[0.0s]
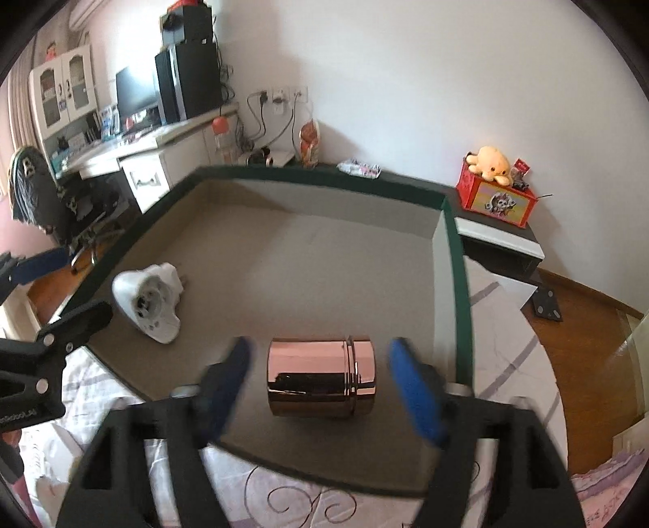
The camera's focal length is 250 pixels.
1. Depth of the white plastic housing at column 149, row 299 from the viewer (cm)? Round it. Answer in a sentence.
It's roughly 15cm from the lens.
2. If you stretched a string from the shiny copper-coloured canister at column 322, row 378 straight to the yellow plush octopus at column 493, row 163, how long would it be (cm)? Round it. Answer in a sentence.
It comes to 101cm.
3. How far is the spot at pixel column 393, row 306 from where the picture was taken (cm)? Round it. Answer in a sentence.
The depth is 19cm.
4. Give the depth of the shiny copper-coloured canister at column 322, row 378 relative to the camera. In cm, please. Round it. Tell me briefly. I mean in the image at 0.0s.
9cm.
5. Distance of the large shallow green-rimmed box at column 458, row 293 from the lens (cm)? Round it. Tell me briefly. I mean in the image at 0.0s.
Maybe 14cm.
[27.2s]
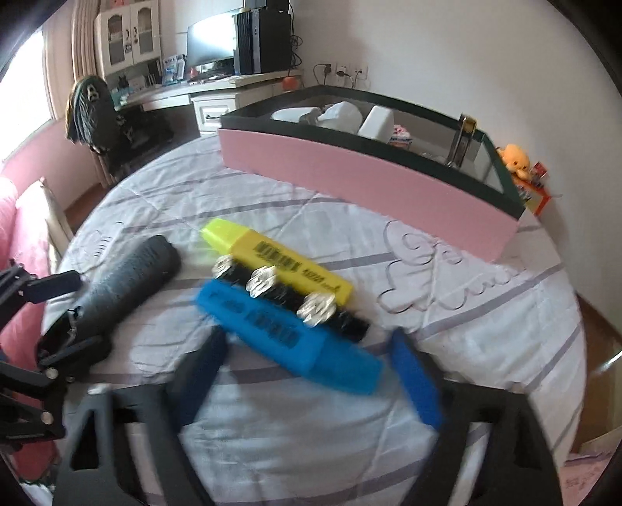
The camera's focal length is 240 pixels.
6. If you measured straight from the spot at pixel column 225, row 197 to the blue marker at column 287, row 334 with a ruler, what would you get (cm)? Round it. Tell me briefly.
Roughly 14cm in a straight line.
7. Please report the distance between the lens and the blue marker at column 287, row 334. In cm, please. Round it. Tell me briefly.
Estimated at 10cm.
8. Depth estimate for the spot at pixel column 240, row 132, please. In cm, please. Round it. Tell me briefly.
Roughly 19cm from the viewpoint.
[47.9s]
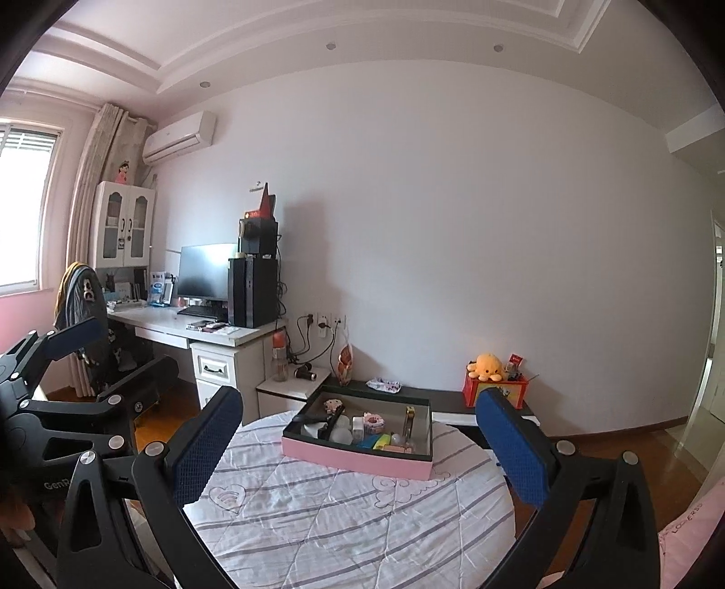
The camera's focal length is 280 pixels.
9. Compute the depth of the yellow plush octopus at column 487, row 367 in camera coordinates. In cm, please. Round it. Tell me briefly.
129cm from the camera.
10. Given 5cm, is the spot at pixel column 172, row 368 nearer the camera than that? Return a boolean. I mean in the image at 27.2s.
false
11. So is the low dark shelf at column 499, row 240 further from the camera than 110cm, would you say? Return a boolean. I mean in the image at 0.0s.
false
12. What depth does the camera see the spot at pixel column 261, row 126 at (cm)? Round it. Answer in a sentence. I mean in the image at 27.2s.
The spot at pixel column 261, row 126 sits about 18cm away.
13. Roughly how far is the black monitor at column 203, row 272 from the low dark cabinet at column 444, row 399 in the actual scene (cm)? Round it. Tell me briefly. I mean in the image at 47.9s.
Around 168cm.
